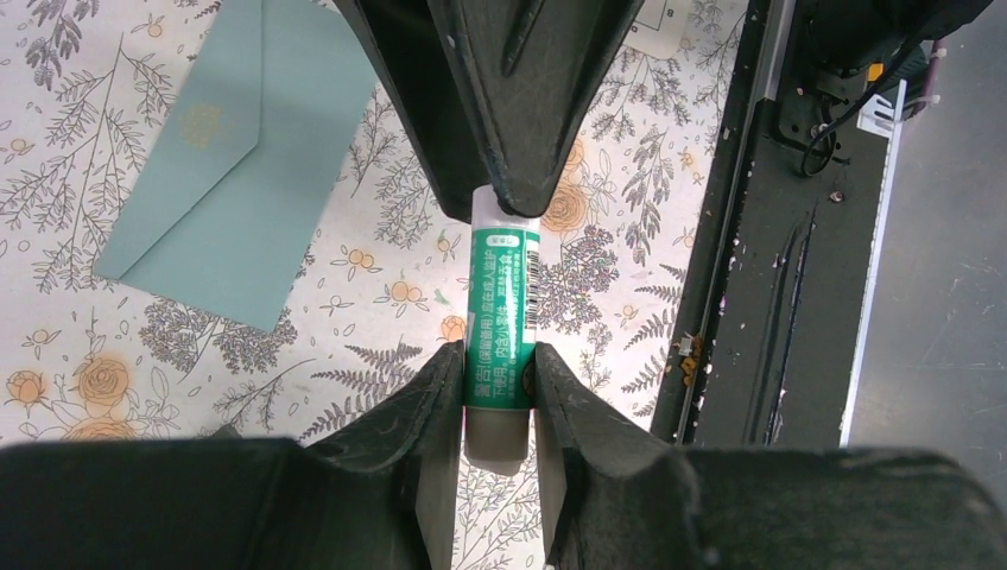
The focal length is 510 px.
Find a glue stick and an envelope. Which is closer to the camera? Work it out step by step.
Glue stick: at (505, 234), depth ≈ 13.6 cm
Envelope: at (221, 210), depth ≈ 32.4 cm
Depths: 13.6 < 32.4
Closer to the camera: glue stick
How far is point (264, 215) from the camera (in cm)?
32.9
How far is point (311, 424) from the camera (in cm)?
32.2
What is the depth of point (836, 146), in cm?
41.1
